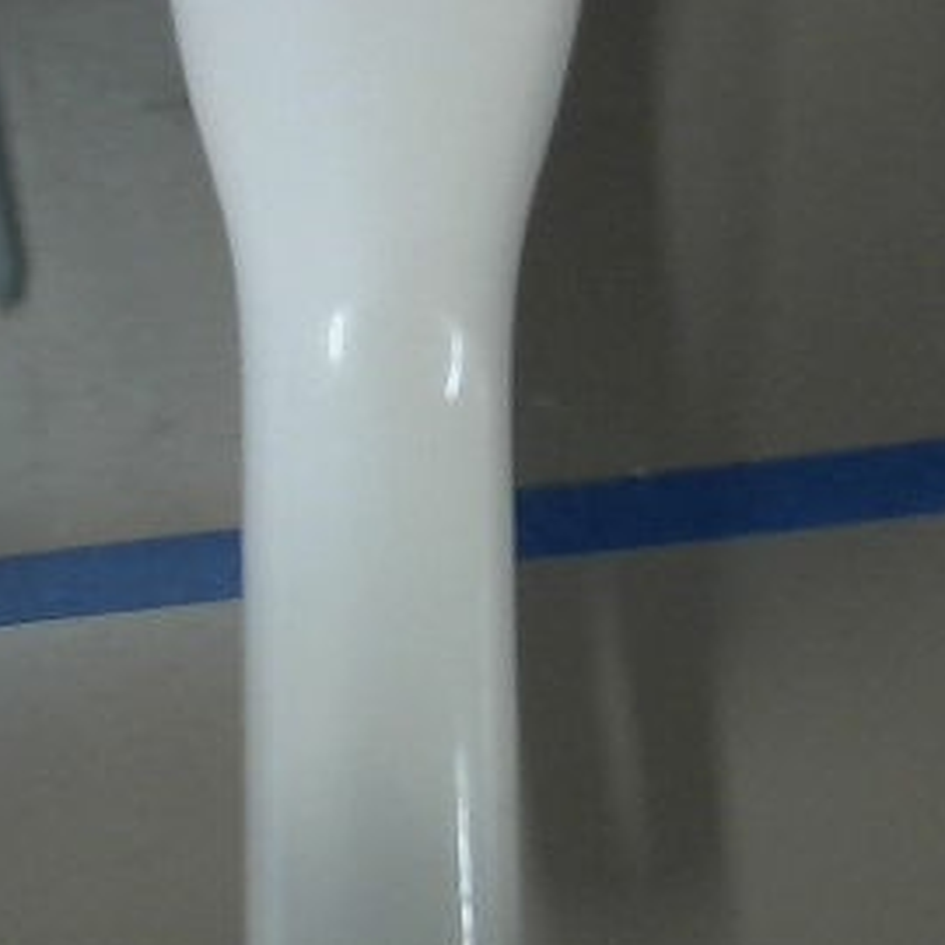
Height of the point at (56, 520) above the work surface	0 in
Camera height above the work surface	8 in
